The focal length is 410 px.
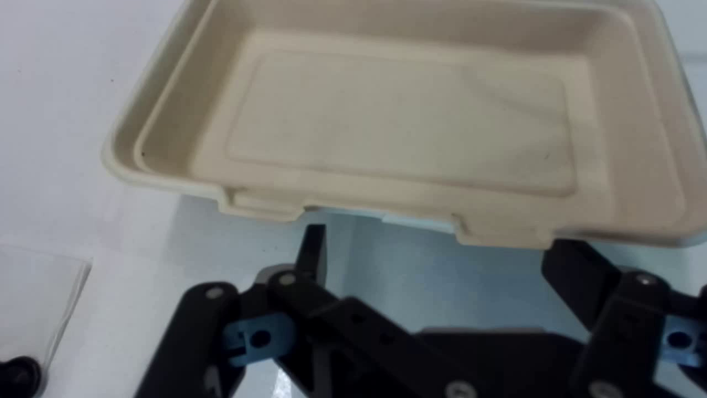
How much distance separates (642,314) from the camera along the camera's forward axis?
0.310 ft

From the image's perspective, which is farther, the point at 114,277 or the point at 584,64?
the point at 584,64

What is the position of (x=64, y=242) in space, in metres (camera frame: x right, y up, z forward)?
(-0.152, -0.022, 0.211)

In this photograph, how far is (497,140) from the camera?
21.0cm

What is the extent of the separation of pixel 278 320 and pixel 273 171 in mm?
105

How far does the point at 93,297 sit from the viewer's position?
20.1 centimetres

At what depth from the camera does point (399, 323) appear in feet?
0.623

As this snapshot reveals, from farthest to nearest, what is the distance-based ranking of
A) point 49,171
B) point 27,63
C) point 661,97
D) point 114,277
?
point 27,63 → point 49,171 → point 114,277 → point 661,97

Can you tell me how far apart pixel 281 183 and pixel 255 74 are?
0.073 meters

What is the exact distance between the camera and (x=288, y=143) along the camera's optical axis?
21.1cm

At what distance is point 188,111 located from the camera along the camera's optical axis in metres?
0.203

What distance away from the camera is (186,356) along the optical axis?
86 mm

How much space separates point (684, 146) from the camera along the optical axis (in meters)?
0.163

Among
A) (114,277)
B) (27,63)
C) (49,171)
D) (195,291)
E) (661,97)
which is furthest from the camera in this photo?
(27,63)

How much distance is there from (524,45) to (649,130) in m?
0.082

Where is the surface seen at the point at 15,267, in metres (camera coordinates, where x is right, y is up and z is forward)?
(-0.174, -0.034, 0.207)

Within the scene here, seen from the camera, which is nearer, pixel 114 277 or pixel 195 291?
pixel 195 291

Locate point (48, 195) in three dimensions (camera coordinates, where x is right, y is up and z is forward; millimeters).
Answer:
(-168, 3, 221)

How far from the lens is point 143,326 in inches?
7.68

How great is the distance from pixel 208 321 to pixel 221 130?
0.140 m

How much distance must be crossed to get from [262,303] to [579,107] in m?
0.196

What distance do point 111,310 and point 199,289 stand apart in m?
0.123

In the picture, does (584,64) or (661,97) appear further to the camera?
(584,64)
